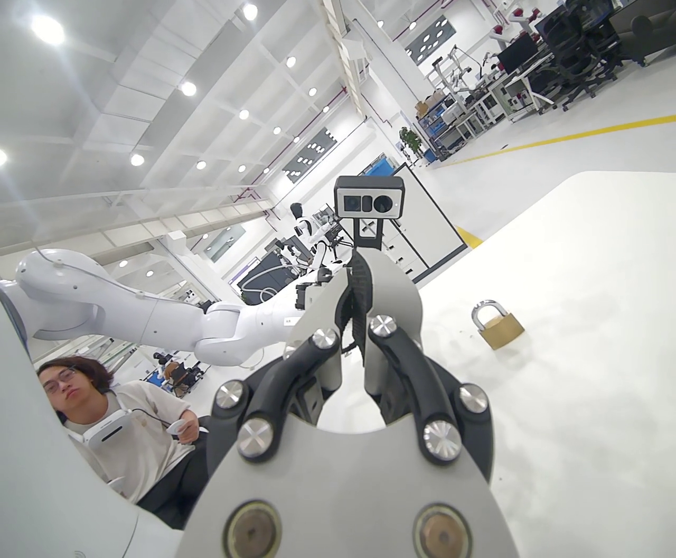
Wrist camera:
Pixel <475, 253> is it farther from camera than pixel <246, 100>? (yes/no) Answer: no
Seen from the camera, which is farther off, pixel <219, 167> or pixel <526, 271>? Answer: I'd go with pixel <219, 167>.
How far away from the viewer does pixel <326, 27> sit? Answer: Depth: 4.14 meters.
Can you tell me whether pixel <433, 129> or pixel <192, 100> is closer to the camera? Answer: Pixel <192, 100> is in front.
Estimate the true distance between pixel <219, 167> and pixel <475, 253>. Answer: Best guess: 6.05 meters.
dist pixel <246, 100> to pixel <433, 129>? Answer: Estimated: 3.99 meters.
